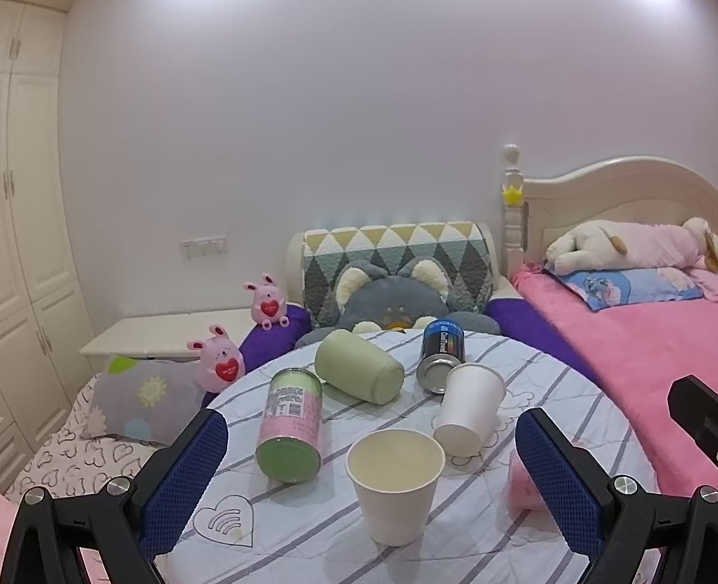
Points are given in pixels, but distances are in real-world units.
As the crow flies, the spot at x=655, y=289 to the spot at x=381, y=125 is 116 cm.
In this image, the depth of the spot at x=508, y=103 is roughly 109 cm.
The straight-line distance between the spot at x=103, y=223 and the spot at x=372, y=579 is 183 cm.
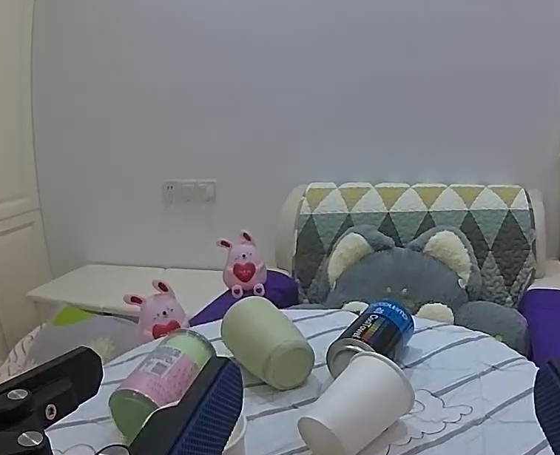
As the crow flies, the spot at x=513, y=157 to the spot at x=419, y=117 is 30 cm.
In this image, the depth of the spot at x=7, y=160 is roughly 180 cm.
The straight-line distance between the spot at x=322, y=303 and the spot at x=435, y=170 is 51 cm.
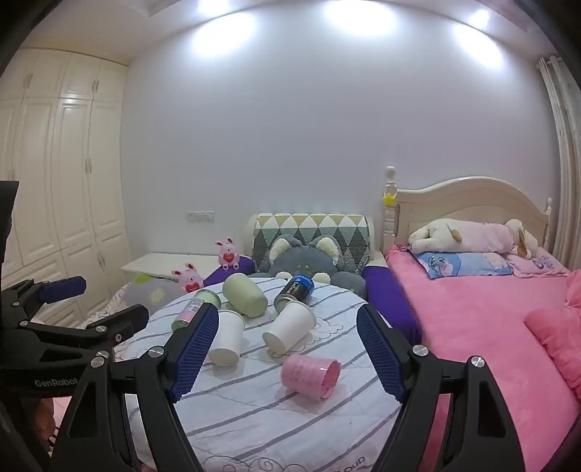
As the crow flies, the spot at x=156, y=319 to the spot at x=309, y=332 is 35 cm.
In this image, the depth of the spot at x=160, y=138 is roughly 138 cm.
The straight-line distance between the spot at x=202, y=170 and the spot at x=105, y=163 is 103 cm.
